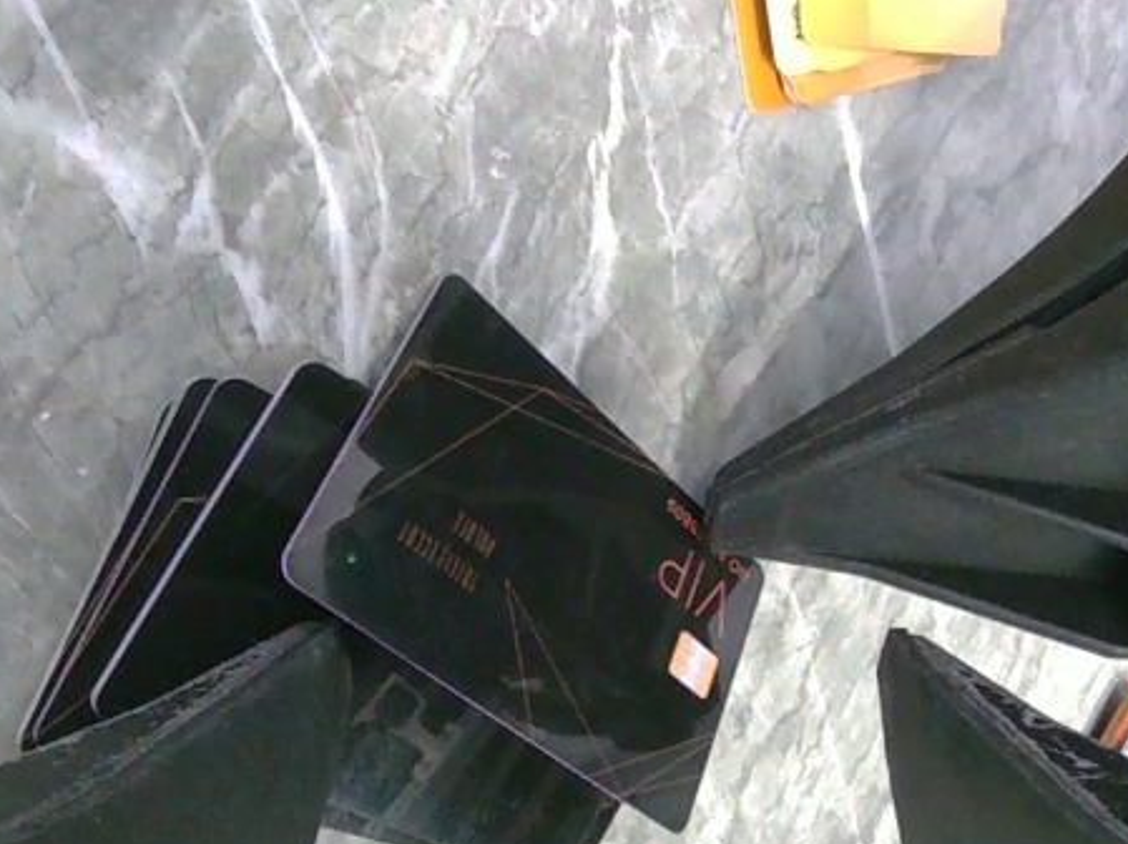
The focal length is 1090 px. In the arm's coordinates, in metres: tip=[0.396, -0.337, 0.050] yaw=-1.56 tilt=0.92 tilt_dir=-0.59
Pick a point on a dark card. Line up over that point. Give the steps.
Dark card: pixel (496, 543)
Where the gripper would land: (535, 620)
Gap right in the picture ≈ -0.006 m
Gap up in the picture ≈ 0.012 m
Picture right, in the arm's axes = (cos(yaw), sin(yaw)) = (cos(-1.56), sin(-1.56)) = (0.011, -1.000)
Picture up, in the arm's axes = (-sin(yaw), cos(yaw)) = (1.000, 0.011)
Move = gap right · picture right + gap up · picture up = -0.006 · (0.011, -1.000) + 0.012 · (1.000, 0.011) = (0.012, 0.006) m
Goal = tip + move = (0.396, -0.337) + (0.012, 0.006) = (0.408, -0.331) m
Length of the move = √(0.012² + 0.006²) = 0.013 m
Already lined up (within 0.02 m)? 0.013 < 0.02, so yes
